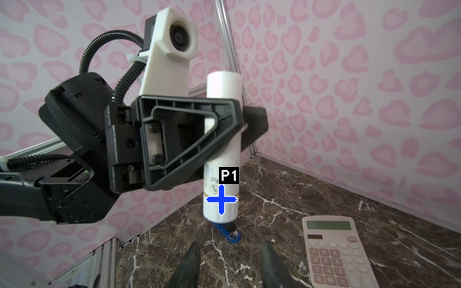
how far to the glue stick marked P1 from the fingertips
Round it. 2 cm
